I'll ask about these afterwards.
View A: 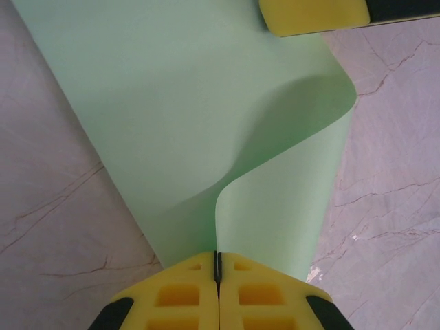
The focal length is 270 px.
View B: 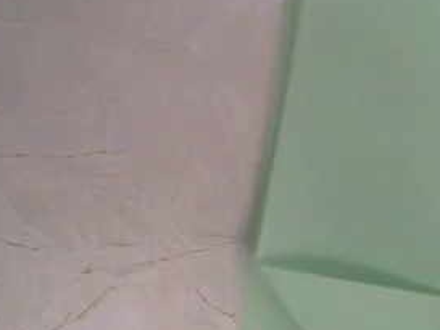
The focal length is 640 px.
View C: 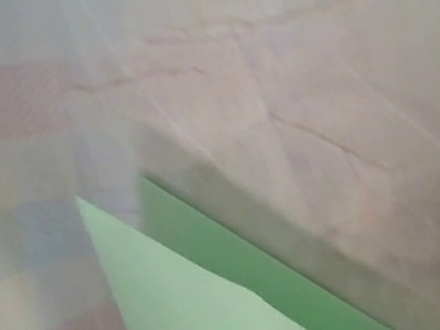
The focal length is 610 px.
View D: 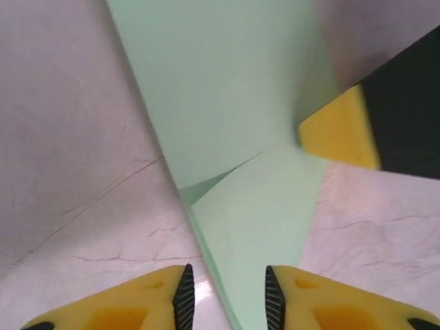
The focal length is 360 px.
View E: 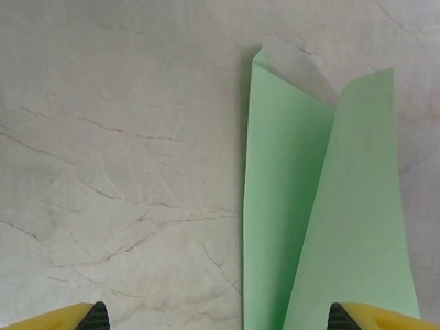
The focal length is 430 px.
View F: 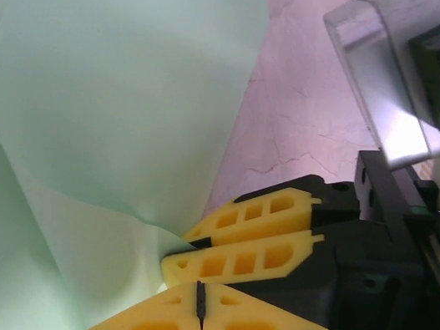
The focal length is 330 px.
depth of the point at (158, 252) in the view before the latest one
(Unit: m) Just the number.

0.173

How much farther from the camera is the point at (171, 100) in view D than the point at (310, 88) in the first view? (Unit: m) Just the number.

0.032

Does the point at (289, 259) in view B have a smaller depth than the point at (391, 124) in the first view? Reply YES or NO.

NO.

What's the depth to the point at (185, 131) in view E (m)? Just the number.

0.170

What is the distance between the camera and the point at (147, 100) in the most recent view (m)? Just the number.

0.118

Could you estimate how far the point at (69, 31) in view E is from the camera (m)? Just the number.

0.135

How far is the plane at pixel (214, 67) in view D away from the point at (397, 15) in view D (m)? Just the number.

0.121

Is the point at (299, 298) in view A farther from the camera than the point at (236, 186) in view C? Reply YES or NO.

NO.

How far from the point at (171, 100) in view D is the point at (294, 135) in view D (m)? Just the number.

0.063

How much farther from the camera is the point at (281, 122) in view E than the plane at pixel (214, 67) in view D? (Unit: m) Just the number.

0.050

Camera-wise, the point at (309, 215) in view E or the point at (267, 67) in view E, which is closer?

point at (267, 67) in view E

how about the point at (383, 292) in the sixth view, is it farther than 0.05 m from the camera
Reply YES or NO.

YES.

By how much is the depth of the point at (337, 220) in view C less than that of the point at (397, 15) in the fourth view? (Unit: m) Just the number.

0.098

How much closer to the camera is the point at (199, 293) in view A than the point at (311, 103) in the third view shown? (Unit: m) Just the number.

0.033

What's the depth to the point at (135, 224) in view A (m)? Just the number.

0.085

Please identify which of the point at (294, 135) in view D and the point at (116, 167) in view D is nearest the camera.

point at (116, 167) in view D

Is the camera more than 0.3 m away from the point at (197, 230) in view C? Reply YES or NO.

NO.

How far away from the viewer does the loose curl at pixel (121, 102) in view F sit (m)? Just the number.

0.110

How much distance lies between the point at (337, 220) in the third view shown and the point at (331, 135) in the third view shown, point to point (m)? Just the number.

0.014

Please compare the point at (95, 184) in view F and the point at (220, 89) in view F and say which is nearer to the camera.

point at (95, 184) in view F

